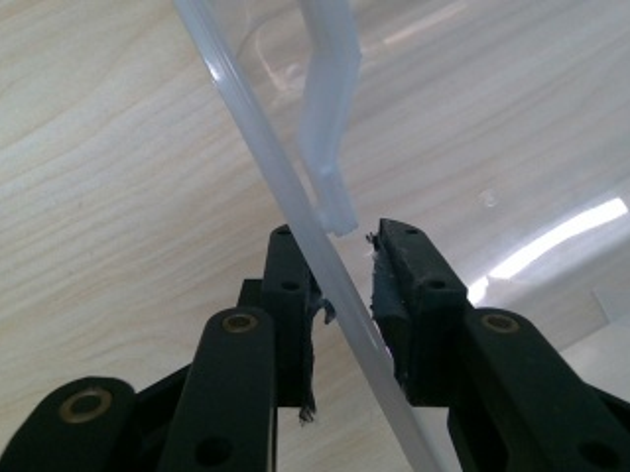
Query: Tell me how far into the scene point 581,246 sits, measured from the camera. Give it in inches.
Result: 7.0 inches
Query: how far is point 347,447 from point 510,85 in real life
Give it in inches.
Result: 6.4 inches
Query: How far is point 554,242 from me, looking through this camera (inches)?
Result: 7.0 inches
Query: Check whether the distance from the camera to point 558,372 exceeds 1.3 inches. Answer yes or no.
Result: yes
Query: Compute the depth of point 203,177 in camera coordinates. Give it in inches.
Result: 6.7 inches
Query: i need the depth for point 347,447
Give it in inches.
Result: 6.6 inches
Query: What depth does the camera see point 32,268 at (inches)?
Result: 6.5 inches
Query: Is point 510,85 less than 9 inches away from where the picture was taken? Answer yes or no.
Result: yes
